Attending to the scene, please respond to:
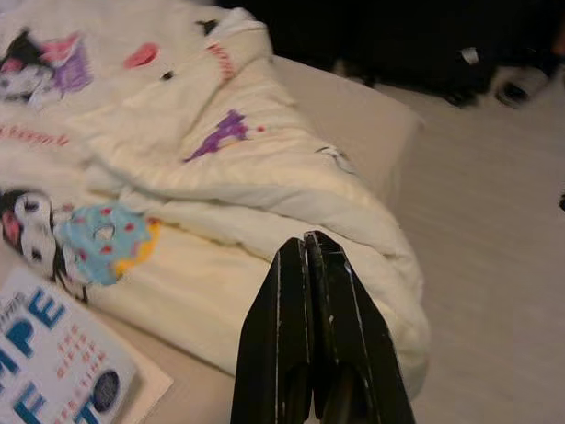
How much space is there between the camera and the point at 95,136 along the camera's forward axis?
1.615 ft

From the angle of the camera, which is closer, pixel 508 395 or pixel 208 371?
pixel 208 371

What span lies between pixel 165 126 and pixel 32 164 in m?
0.194

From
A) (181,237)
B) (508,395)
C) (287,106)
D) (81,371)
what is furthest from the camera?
(508,395)

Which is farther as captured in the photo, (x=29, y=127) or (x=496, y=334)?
(x=496, y=334)

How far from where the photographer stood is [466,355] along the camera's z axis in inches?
33.27

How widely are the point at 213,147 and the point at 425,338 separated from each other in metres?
0.338

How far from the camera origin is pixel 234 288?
1.370 feet

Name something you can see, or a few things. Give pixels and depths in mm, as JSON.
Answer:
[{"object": "book", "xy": [38, 359], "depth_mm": 375}]

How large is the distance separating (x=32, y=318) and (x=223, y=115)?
345 millimetres

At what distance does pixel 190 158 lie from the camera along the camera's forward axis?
0.502 meters

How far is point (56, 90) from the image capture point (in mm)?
696

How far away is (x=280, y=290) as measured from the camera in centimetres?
8.0

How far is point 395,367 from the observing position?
0.067 metres

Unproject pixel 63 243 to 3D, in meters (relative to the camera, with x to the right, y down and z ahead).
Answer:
(-0.257, 0.037, 0.439)

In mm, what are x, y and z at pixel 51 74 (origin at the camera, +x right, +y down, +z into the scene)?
(-446, -266, 723)

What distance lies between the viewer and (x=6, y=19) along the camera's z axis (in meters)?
0.799

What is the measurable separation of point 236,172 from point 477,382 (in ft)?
2.409
